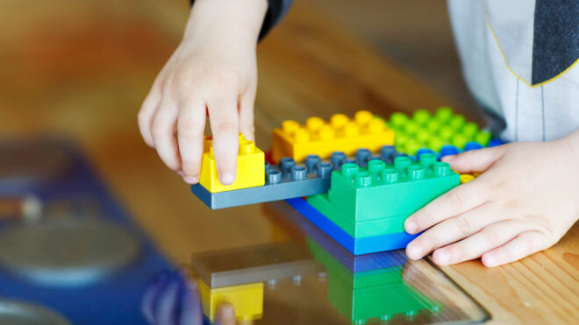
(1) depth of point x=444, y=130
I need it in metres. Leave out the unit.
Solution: 0.659
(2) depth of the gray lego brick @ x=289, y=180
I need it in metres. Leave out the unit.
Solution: 0.581
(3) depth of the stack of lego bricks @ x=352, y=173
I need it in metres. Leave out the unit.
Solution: 0.569
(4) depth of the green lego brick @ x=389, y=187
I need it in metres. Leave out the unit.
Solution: 0.559
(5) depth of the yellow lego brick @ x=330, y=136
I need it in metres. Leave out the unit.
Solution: 0.630
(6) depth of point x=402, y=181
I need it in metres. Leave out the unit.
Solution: 0.564
